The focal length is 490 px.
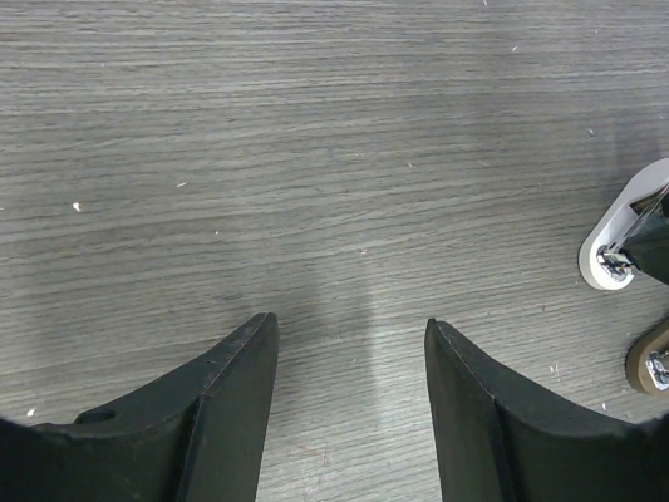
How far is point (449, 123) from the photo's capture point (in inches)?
8.46

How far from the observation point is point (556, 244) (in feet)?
0.731

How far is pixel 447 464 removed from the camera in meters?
0.110

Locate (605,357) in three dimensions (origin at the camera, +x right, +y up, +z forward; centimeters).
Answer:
(12.9, -5.0, 22.5)

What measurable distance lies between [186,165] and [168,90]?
29mm

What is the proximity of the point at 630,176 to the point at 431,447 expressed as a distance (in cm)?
16.3

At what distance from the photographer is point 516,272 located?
0.712 feet

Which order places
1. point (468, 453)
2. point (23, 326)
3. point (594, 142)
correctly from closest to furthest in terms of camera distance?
point (468, 453), point (23, 326), point (594, 142)

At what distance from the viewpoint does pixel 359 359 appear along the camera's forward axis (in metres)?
0.198

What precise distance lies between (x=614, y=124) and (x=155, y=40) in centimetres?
21.0

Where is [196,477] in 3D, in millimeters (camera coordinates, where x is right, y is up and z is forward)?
(-21, -34, 73)

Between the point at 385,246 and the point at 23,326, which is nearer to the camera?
the point at 23,326

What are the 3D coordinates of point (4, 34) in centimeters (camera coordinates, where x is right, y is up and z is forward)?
(-11.5, 7.5, 17.8)

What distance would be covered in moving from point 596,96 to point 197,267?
20.2cm

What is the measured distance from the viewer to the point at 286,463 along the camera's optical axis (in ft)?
0.618

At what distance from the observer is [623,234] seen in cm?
22.1

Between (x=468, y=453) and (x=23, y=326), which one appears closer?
(x=468, y=453)

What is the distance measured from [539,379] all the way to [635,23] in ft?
0.605

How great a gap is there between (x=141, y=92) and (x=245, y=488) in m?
0.147

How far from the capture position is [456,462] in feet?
0.329

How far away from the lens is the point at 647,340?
0.740ft

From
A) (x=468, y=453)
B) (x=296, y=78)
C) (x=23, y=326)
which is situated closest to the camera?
(x=468, y=453)
